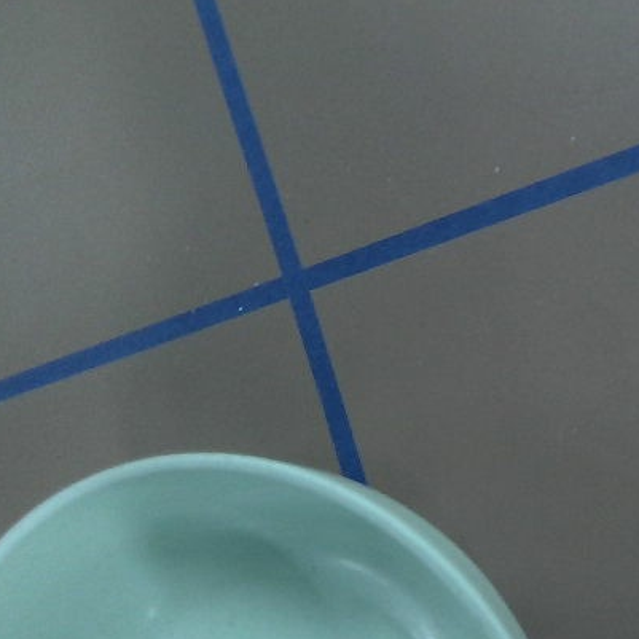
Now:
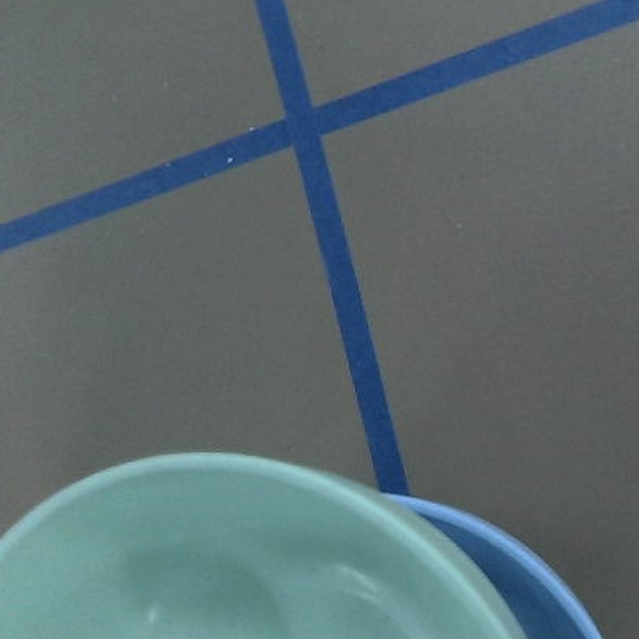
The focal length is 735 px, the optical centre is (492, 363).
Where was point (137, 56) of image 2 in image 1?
[162, 224]
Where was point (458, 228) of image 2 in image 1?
[419, 366]
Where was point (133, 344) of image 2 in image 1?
[171, 454]
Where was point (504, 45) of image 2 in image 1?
[450, 221]
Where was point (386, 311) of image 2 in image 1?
[366, 430]
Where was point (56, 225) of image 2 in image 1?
[105, 359]
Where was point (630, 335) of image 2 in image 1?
[553, 450]
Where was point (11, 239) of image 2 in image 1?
[70, 370]
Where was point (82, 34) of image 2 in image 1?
[116, 205]
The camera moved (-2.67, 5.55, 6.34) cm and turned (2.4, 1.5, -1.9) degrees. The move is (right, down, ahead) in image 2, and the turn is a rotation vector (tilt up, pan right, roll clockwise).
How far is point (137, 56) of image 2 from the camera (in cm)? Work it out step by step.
Same point in image 1: (162, 224)
Lens distortion: small
Without the rotation = (162, 224) rotated by (-2.4, -1.5, 1.9) degrees = (145, 243)
Parallax in y = 243 − 56 = 187 px
Pixels from centre = 243 − 363 = -120 px
Depth = (focal length × move down − pixels from centre × move ahead) ÷ parallax = (735 × 5.55 − (-120) × 6.34) ÷ 187 = (4079.25 − (-760.8)) ÷ 187 = 4840.05 ÷ 187 = 25.9 cm
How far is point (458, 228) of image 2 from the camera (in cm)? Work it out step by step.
Same point in image 1: (419, 366)
Lens distortion: small
Without the rotation = (419, 366) rotated by (-2.4, -1.5, 1.9) degrees = (399, 394)
Parallax in y = 394 − 228 = 166 px
Pixels from centre = 394 − 363 = 31 px
Depth = (focal length × move down − pixels from centre × move ahead) ÷ parallax = (735 × 5.55 − 31 × 6.34) ÷ 166 = (4079.25 − 196.54) ÷ 166 = 3882.71 ÷ 166 = 23.4 cm
